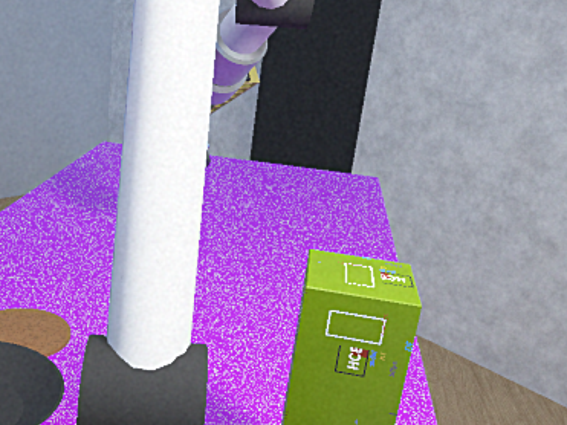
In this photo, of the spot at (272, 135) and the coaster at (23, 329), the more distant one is the spot at (272, 135).
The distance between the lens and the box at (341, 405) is 16.5 in.
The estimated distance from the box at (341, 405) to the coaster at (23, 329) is 14.7 in.
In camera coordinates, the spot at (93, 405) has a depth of 12.7 in.
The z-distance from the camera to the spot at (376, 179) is 55.1 in.
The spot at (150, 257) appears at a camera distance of 13.1 in.
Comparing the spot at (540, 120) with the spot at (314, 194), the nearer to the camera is the spot at (314, 194).
